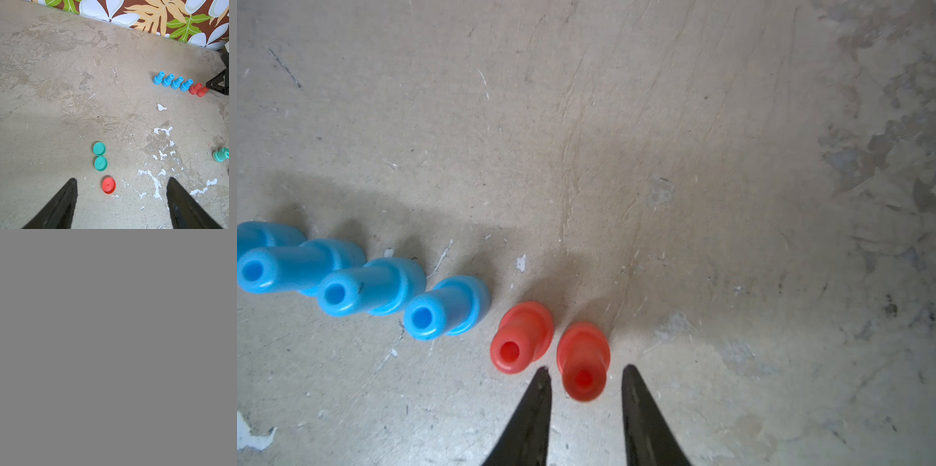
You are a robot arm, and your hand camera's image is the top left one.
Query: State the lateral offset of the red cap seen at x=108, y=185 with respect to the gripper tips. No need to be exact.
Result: Left by 3 cm
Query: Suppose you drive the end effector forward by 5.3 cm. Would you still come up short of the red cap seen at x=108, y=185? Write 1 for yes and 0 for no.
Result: 1
